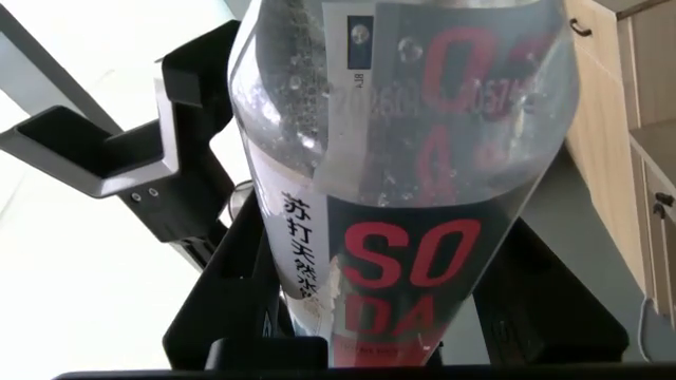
How far off is the spot at pixel (183, 214) from whoever took this picture, in inches?
About 11.2 inches

What is the distance between the camera and the spot at pixel (630, 307), in inches?
About 43.3 inches

How far does the spot at pixel (582, 219) lie from the point of view of this shot, in inches?
About 56.6 inches

the camera and the spot at pixel (624, 267) more than 100 inches apart? (yes/no)
No

Under 20 inches from the camera, the spot at pixel (609, 42)? (yes/no)
No

